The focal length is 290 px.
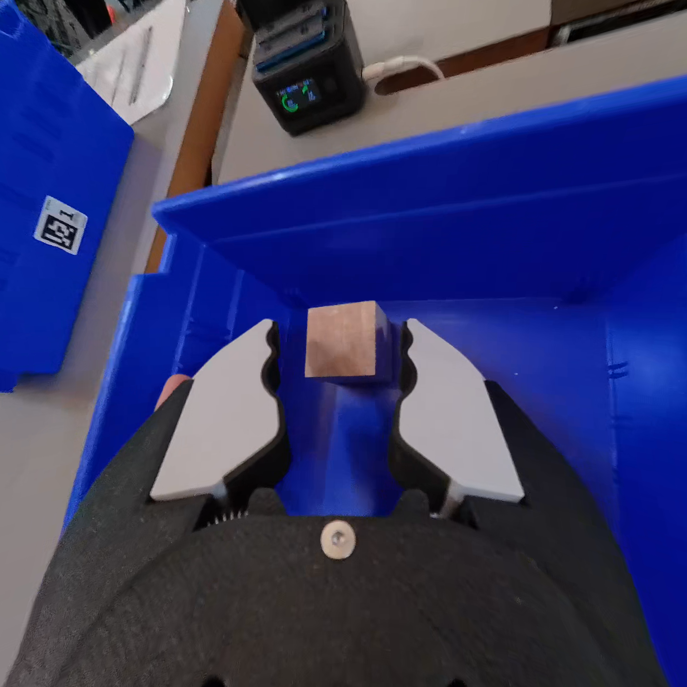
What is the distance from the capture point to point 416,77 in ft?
0.736

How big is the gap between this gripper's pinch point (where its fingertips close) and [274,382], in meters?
0.052

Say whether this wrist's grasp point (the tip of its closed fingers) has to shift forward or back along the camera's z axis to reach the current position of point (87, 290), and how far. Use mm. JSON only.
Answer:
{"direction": "forward", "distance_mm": 129}

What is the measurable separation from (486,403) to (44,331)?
0.340 meters

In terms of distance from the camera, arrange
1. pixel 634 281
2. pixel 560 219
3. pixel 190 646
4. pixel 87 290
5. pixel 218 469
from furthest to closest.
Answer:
pixel 87 290 > pixel 634 281 > pixel 560 219 > pixel 218 469 > pixel 190 646

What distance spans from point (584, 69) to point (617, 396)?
0.195 meters

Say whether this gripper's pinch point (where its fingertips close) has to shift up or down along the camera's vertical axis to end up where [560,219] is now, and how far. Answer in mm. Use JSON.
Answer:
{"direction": "up", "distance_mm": 35}

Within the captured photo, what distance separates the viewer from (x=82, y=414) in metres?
0.234

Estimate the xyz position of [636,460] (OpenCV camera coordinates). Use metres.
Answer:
(0.118, 0.047, 0.116)

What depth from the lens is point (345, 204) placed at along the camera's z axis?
11.1 centimetres

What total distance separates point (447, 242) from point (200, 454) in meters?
0.118

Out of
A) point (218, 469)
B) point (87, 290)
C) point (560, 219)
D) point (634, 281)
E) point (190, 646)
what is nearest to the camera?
point (190, 646)

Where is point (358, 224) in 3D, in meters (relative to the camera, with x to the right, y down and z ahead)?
(0.006, -0.050, 0.121)

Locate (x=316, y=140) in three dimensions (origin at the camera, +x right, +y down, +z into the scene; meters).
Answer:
(-0.023, -0.173, 0.245)

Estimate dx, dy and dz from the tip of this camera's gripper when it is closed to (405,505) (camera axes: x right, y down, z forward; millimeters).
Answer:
(14, 42, -86)

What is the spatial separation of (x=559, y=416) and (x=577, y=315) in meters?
0.052

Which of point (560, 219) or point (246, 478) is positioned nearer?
point (246, 478)

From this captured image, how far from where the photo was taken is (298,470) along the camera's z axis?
18.1 centimetres

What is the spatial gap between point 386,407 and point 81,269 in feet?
1.008

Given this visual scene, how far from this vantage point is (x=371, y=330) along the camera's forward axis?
0.132 meters

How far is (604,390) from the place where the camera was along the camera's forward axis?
0.443 feet

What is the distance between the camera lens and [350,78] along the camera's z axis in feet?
0.687

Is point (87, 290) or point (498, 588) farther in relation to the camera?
point (87, 290)

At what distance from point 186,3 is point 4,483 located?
531 mm

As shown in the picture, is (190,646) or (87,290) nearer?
(190,646)

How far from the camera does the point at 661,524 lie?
102 mm

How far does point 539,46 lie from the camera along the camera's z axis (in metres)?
0.196
